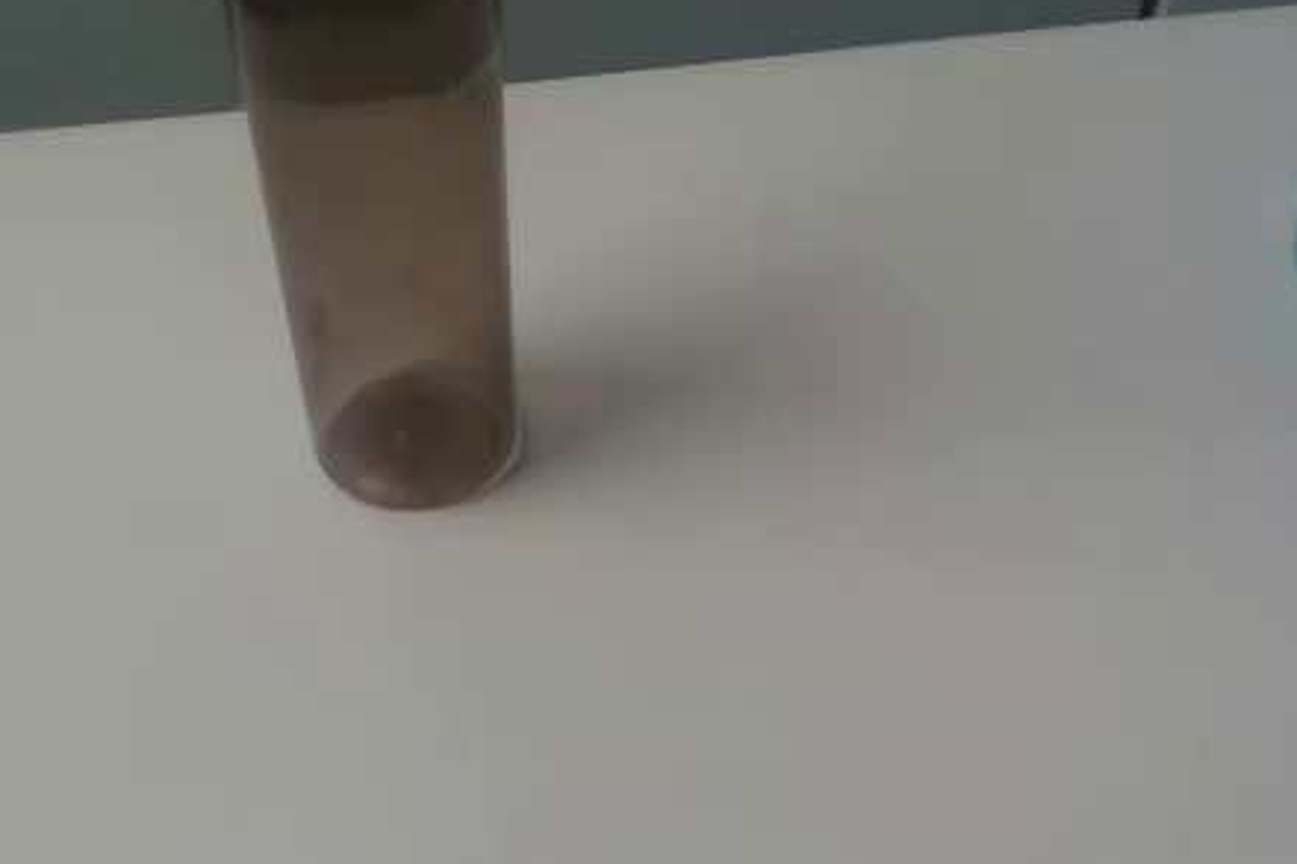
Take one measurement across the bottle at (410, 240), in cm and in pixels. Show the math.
Physical size: about 5.9 cm
Opposite edges: (275, 249), (505, 235)
Size in pixels = sqrt((505 - 275)^2 + (249 - 235)^2) = 230 px
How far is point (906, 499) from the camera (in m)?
0.514
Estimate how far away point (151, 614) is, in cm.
50.4
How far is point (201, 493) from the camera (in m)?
0.533
